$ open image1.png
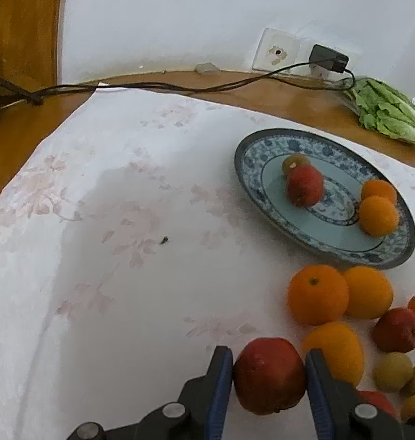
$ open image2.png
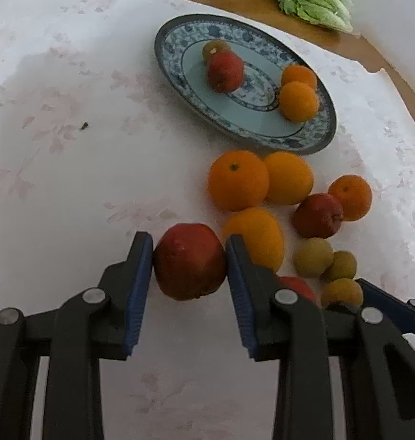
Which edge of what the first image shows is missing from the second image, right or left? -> Left
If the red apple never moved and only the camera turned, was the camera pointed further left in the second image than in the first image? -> No
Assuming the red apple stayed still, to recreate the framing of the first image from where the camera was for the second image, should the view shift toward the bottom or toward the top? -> Toward the top
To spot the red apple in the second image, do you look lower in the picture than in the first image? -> No
